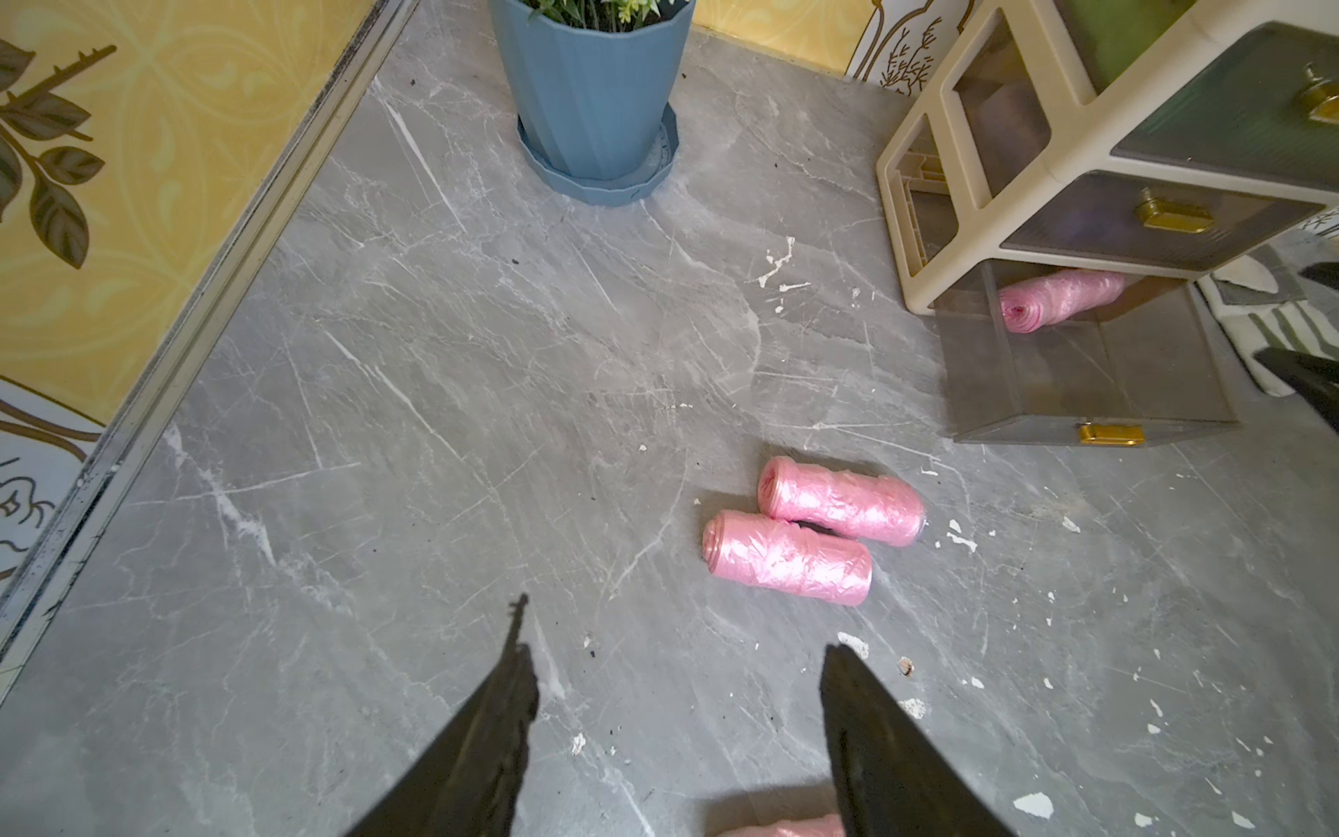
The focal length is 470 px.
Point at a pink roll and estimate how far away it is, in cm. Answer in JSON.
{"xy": [760, 550], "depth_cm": 27.6}
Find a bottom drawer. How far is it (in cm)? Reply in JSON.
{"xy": [1113, 376], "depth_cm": 41.6}
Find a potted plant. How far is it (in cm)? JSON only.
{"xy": [593, 56], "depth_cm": 27.3}
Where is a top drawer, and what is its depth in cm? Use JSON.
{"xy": [1224, 120], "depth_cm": 23.4}
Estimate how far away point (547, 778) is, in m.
0.249
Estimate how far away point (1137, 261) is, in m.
0.332
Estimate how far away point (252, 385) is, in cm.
28.8
